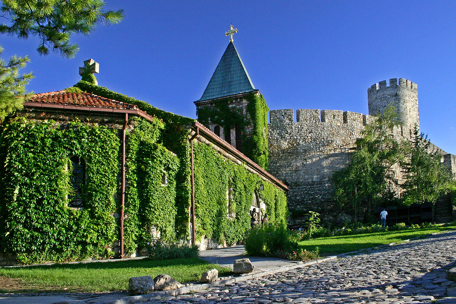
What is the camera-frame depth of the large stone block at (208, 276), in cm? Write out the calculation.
Opposite edges: (200, 277), (218, 274)
Physical span across the view ≈ 34.2 cm
Apparent span = √((218 - 200)² + (277 - 274)²) = 18 px
Focal length ≈ 390 px
Depth = focal length · physical span / apparent span = 390 · 34.2 / 18 = 741.0 cm
